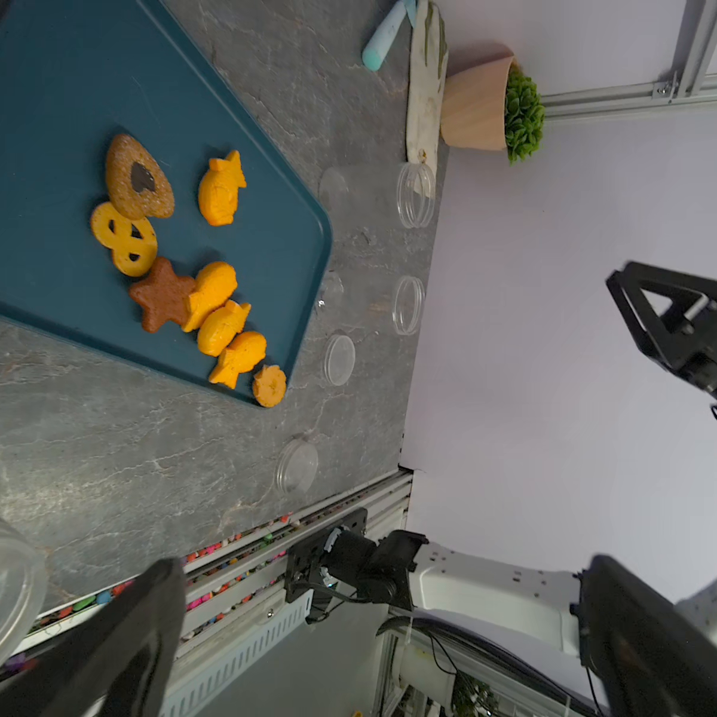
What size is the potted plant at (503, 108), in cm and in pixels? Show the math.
True span ~ 17.5 cm
Opposite edges: (443, 100), (544, 114)
Apparent span = sqrt((544 - 443)**2 + (114 - 100)**2) = 102 px
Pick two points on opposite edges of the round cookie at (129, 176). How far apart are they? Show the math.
True span ~ 3.8 cm
Opposite edges: (105, 177), (164, 175)
Apparent span = sqrt((164 - 105)**2 + (177 - 175)**2) = 59 px
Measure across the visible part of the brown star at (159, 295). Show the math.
True span ~ 4.2 cm
Opposite edges: (142, 279), (186, 320)
Apparent span = sqrt((186 - 142)**2 + (320 - 279)**2) = 60 px
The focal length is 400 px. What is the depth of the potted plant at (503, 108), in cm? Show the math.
Distance from the camera = focal length * true span / apparent span = 400 * 17.5 / 102 = 68.6 cm
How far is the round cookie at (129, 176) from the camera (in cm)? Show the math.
Distance from the camera = focal length * true span / apparent span = 400 * 3.8 / 59 = 25.8 cm
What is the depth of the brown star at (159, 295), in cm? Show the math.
Distance from the camera = focal length * true span / apparent span = 400 * 4.2 / 60 = 28.0 cm
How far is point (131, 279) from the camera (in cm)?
28.4
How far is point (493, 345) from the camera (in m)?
0.808
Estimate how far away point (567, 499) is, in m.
0.741
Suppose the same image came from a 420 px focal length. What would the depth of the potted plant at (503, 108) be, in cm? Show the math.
Distance from the camera = focal length * true span / apparent span = 420 * 17.5 / 102 = 72.1 cm
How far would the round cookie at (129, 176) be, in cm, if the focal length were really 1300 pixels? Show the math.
Distance from the camera = focal length * true span / apparent span = 1300 * 3.8 / 59 = 83.7 cm
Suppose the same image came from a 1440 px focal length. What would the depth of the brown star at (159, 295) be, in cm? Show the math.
Distance from the camera = focal length * true span / apparent span = 1440 * 4.2 / 60 = 100.8 cm
